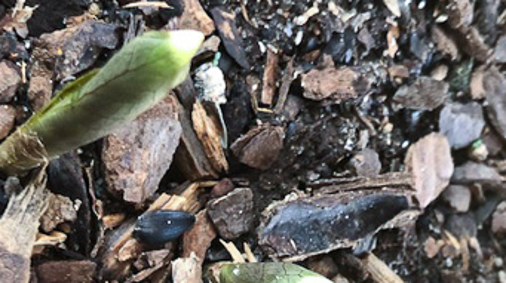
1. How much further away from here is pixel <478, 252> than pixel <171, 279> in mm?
62
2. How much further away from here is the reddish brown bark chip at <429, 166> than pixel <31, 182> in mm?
62
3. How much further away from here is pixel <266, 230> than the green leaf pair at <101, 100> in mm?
64
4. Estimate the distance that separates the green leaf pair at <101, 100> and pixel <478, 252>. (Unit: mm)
158
